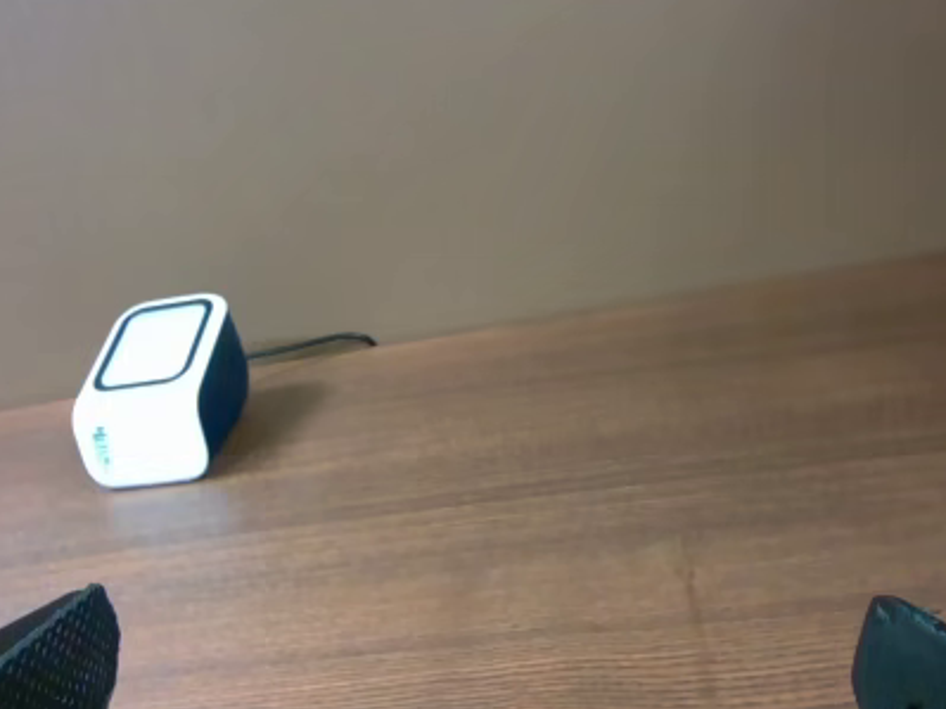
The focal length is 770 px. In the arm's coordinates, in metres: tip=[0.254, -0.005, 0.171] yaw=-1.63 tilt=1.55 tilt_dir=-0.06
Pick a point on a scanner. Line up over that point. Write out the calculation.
Scanner: pixel (164, 390)
Spot straight below the gripper: below the image
Error right in the image ≈ -0.236 m
Error up in the image ≈ 0.360 m
Image right, in the arm's axes = (cos(yaw), sin(yaw)) = (cos(-1.63), sin(-1.63)) = (-0.059, -0.998)
Image up, in the arm's axes = (-sin(yaw), cos(yaw)) = (0.998, -0.059)
Move = error right × image right + error up × image up = -0.236 × (-0.059, -0.998) + 0.360 × (0.998, -0.059) = (0.373, 0.214) m
Goal = tip + move = (0.254, -0.005) + (0.373, 0.214) = (0.627, 0.209) m
Distance to move = √(0.373² + 0.214²) = 0.430 m
Lined up before the move (within 0.02 m)? 0.430 ≥ 0.02, so no
